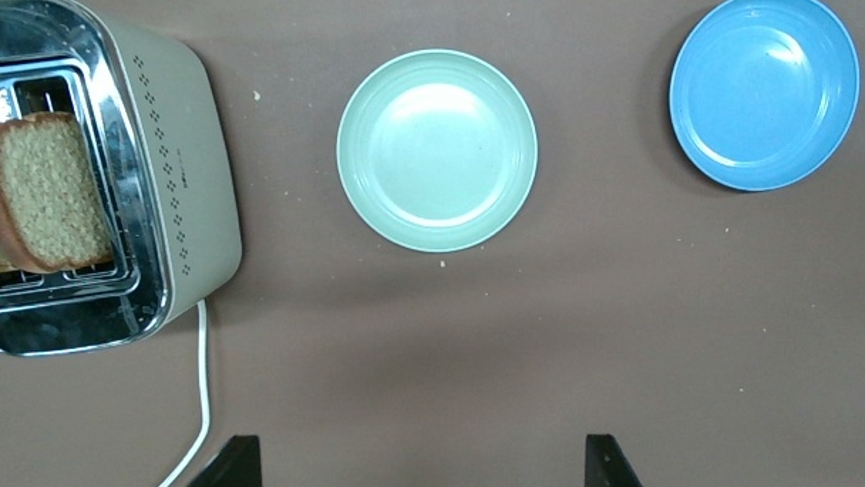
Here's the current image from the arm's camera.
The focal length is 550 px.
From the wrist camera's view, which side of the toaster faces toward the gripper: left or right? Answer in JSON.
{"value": "right"}
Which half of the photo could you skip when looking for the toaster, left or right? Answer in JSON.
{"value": "right"}
